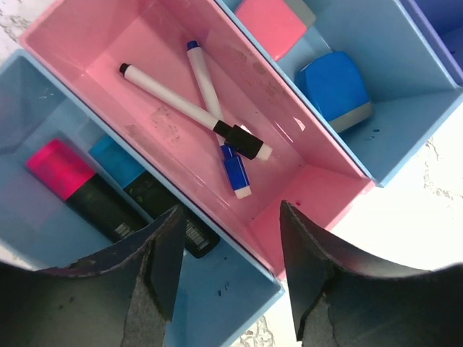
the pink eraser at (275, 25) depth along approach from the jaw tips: 0.107 metres
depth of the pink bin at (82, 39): 0.152 metres
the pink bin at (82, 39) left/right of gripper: Left
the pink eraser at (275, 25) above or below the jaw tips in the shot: Above
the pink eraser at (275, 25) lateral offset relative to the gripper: 0.028 metres to the right
